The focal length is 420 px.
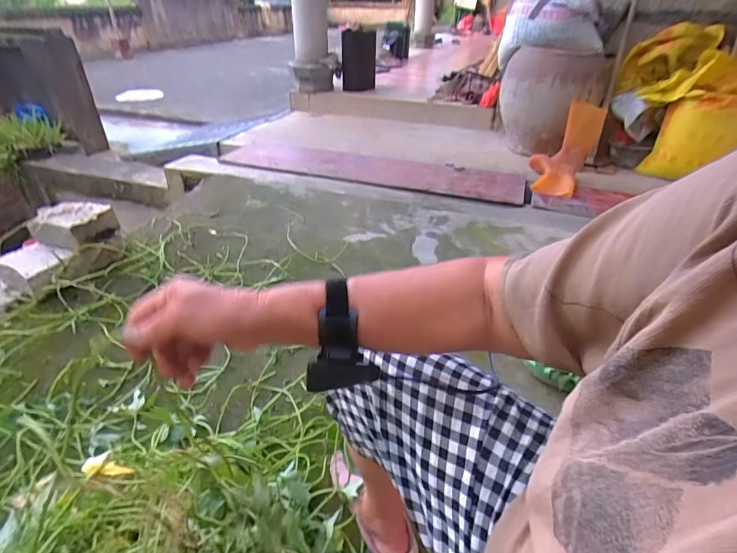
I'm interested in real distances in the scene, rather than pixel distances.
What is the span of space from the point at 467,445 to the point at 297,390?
74.9cm

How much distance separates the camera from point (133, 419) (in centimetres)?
104.2

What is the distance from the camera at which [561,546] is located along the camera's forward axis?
9.41 inches

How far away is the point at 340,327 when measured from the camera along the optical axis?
0.390m

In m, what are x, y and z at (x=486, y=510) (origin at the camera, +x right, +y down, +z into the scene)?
(0.117, 0.233, 0.414)

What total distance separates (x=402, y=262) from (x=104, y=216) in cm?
119.1

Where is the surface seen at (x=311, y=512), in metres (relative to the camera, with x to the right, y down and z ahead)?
(-0.111, 0.460, 0.812)

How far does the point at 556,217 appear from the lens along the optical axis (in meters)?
2.124

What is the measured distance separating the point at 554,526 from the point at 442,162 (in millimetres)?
2704

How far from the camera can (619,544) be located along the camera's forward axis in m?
0.200

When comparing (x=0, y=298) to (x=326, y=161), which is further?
(x=326, y=161)

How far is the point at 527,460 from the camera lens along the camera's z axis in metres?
0.415

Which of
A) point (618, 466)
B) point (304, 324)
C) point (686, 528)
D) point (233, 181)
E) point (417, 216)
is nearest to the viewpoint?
point (686, 528)

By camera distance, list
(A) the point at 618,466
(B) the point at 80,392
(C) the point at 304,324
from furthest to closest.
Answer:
(B) the point at 80,392 → (C) the point at 304,324 → (A) the point at 618,466

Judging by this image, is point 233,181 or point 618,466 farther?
point 233,181

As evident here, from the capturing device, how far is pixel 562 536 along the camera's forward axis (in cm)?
23.9

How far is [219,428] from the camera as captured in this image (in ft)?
3.386

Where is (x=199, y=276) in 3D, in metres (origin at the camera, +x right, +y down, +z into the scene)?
(-0.664, -0.001, 1.634)

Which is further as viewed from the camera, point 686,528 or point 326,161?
point 326,161

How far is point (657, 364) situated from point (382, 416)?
0.334 m

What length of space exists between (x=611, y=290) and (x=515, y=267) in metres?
0.095

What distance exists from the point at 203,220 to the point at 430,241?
3.459 ft

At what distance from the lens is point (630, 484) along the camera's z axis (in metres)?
0.207
